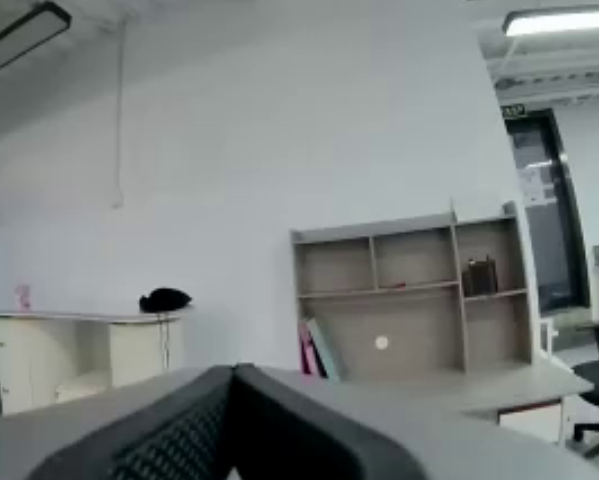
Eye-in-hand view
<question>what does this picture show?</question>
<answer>it shows a room with a big white wall, a desk with a shelf unit on it, a white cabinet with a black item on top, and a dark door off to the right.</answer>
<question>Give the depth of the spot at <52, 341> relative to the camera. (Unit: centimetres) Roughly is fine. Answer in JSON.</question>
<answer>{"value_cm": 131}</answer>
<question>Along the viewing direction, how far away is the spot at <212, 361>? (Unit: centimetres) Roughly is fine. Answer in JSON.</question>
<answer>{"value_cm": 154}</answer>
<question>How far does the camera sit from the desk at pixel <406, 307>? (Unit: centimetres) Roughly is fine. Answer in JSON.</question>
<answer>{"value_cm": 140}</answer>
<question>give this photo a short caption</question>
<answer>desk with shelves by a white wall</answer>
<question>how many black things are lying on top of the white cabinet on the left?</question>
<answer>there's one black thing on top of it.</answer>
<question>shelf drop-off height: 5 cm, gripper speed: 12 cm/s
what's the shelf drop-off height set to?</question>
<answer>the shelf drop-off height is 5 cm.</answer>
